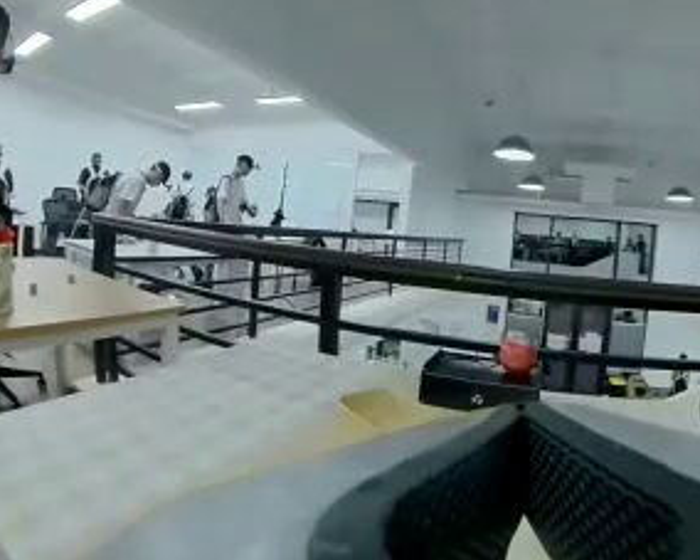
What depth does the camera see the surface at <538, 53> at? Report lengths in m. No need to be exact. 3.4 meters
Measure how far the surface at <361, 70> and the surface at <314, 72> are from each other. Report lengths in m. No need to be exact. 0.6 meters
How far is the surface at <538, 53> to the surface at <570, 65>? Report lengths in m. No need to be exact. 0.5 meters
Camera distance of the surface at <240, 11>? Report lengths in m. No need to be exact. 2.3 meters
Tell me the distance from the camera to the surface at <361, 70>. Report lengths in m. No need to be exact. 3.4 meters
what is distance between the surface at <674, 23> and the surface at <240, 11>
Report lengths in m. No need to be exact. 3.9 meters
what depth is the surface at <674, 23> at
Report lengths in m. No need to be exact. 2.1 meters
